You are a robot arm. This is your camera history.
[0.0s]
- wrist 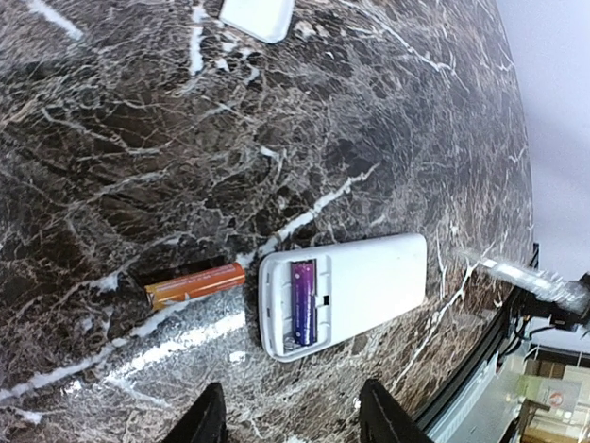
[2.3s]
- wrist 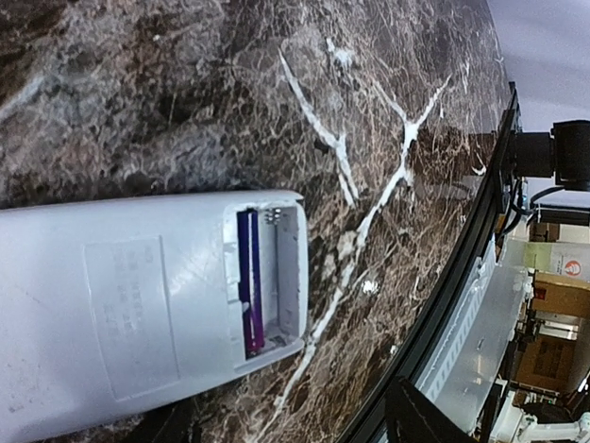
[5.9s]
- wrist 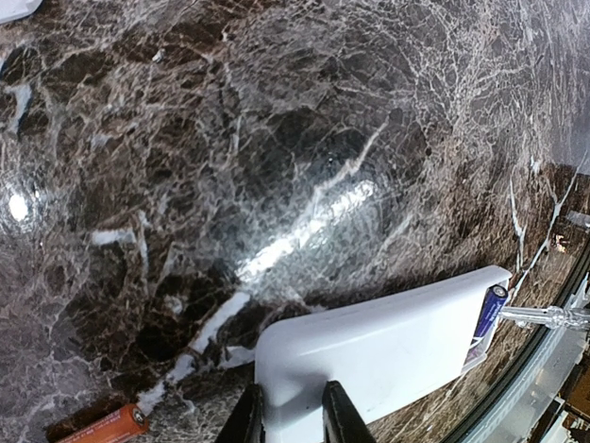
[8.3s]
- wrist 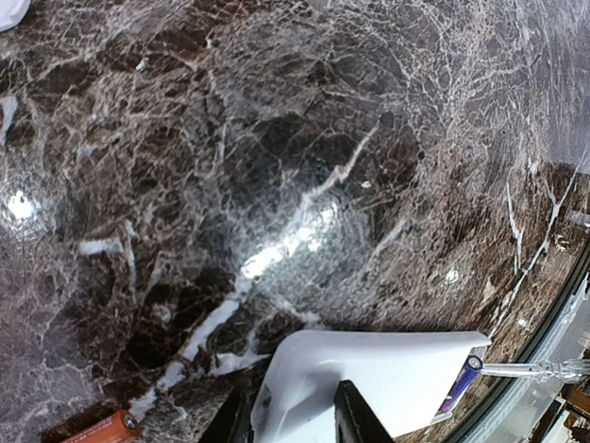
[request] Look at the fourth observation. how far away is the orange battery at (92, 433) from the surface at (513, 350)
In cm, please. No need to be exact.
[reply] The segment joining the surface at (513, 350) and the orange battery at (92, 433) has a length of 29 centimeters.
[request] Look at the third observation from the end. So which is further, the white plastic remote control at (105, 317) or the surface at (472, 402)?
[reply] Between the surface at (472, 402) and the white plastic remote control at (105, 317), the one that lies farther from the camera is the surface at (472, 402).
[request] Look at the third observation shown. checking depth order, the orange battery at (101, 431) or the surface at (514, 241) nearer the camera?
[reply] Between the orange battery at (101, 431) and the surface at (514, 241), the one closer to the camera is the orange battery at (101, 431).
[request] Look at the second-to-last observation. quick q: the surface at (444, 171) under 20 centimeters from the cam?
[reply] yep
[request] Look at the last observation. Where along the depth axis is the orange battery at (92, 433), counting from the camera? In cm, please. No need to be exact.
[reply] In camera coordinates, the orange battery at (92, 433) has a depth of 7 centimeters.
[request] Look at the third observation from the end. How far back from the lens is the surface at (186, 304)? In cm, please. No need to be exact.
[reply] The distance between the camera and the surface at (186, 304) comes out to 7 centimeters.
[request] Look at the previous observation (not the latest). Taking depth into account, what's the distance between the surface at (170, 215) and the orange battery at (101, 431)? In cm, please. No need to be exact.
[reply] In the real scene, the surface at (170, 215) and the orange battery at (101, 431) are separated by 7 centimeters, point to point.
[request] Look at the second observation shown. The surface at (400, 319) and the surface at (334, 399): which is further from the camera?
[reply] In terms of distance to the camera, between the surface at (400, 319) and the surface at (334, 399) the larger belongs to the surface at (400, 319).
